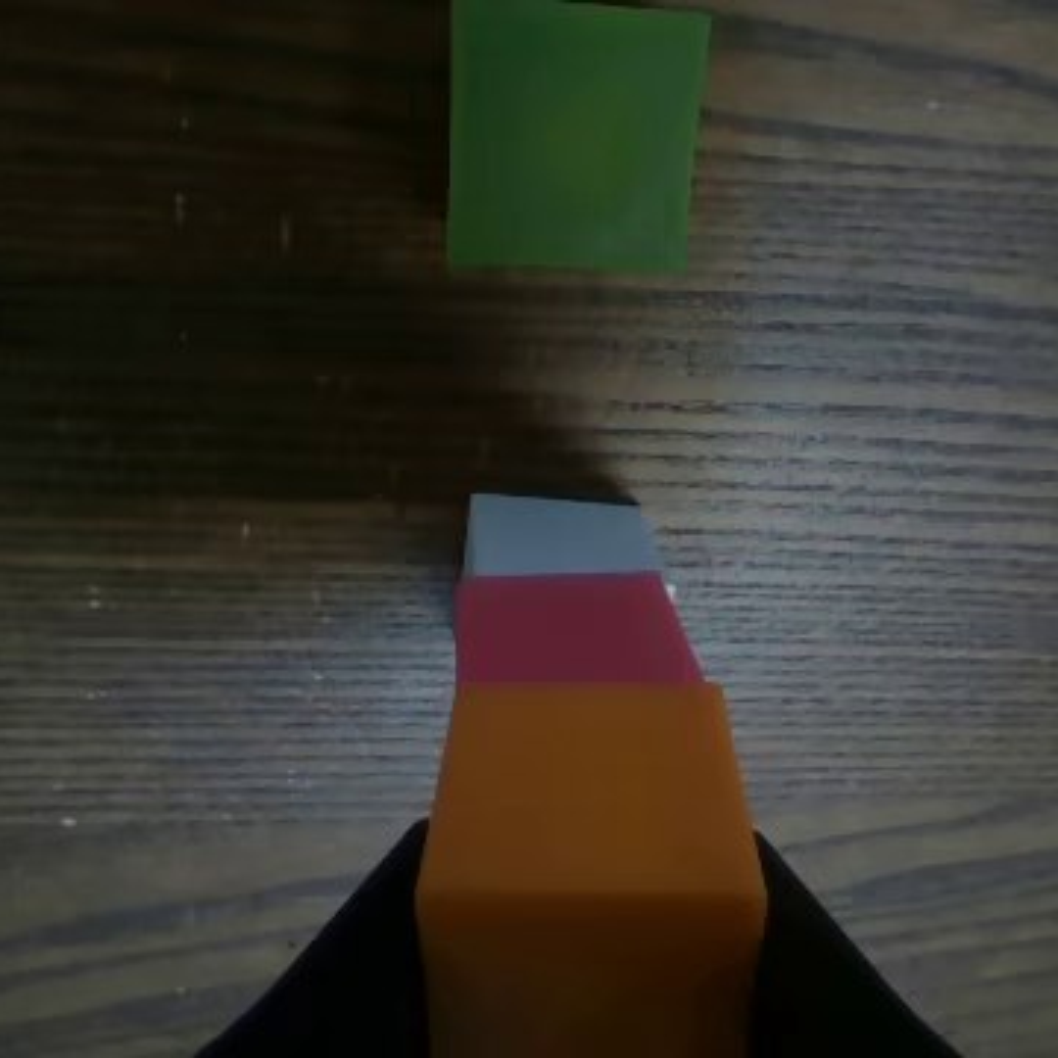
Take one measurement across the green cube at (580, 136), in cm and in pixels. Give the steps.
Physical span ≈ 2.5 cm
Edge pixels: (451, 133), (698, 139)
Apparent span = √((698 - 451)² + (139 - 133)²) = 247 px
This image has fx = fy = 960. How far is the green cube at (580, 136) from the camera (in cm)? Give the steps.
Distance from the camera = focal length × physical span / apparent span = 960 × 2.5 / 247 = 9.7 cm
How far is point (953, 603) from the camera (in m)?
0.157
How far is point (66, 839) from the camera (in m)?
0.154
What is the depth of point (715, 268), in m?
0.130
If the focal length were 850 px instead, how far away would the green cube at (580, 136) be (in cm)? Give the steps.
Distance from the camera = focal length × physical span / apparent span = 850 × 2.5 / 247 = 8.6 cm
